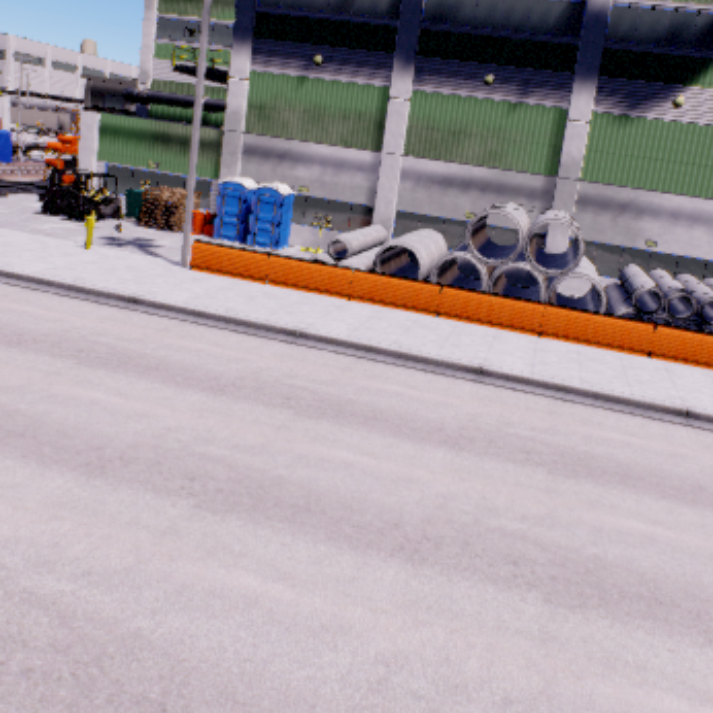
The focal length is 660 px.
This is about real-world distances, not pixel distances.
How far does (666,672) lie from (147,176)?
3197 cm

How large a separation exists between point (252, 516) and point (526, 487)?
15.6 feet

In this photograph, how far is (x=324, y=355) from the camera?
17.2 meters

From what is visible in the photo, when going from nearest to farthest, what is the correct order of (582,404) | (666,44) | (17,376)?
(17,376)
(582,404)
(666,44)

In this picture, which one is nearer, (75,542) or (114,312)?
(75,542)

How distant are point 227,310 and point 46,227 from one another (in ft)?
46.1

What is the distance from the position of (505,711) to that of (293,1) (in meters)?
30.0

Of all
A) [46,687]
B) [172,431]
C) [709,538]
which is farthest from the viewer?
[172,431]

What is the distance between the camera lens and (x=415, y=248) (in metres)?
24.5

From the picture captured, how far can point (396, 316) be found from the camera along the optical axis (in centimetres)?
2086

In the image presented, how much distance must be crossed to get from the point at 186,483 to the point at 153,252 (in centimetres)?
1774

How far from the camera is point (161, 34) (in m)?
47.8

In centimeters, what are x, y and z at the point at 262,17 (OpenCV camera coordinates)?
(-442, -1605, 2942)

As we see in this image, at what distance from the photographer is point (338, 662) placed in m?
7.64

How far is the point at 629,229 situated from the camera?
2728 cm

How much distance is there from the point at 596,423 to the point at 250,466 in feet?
26.2

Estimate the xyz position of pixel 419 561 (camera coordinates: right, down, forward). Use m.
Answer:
(0.89, 2.69, 9.44)

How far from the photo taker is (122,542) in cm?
918

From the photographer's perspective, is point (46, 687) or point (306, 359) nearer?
point (46, 687)

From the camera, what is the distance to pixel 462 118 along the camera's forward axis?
92.0 feet

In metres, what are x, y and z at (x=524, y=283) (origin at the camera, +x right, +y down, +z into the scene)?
(7.67, -3.43, 29.26)

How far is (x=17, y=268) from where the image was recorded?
2079 centimetres

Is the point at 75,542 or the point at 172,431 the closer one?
the point at 75,542
